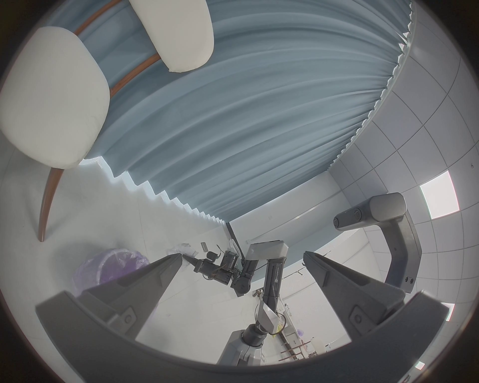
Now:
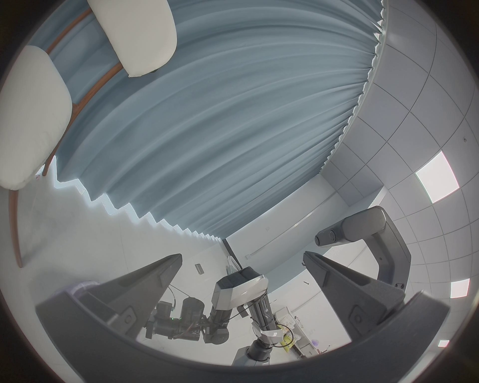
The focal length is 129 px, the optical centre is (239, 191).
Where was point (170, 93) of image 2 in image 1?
[198, 85]
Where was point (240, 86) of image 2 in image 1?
[263, 84]
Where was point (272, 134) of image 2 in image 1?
[287, 129]
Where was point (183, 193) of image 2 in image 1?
[198, 175]
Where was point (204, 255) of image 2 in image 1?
[209, 234]
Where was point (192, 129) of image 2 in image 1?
[214, 118]
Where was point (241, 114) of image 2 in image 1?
[261, 108]
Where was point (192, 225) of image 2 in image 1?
[201, 205]
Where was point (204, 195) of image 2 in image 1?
[217, 178]
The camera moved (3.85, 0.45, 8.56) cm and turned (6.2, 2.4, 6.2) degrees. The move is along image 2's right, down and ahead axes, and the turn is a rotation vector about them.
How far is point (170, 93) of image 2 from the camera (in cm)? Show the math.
Match in image 1: (198, 85)
Lens distortion: too large to triangulate
Depth by eye: about 42.2 cm
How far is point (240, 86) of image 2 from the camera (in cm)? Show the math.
Match in image 1: (263, 84)
Lens distortion: too large to triangulate
Depth by eye: about 50.0 cm
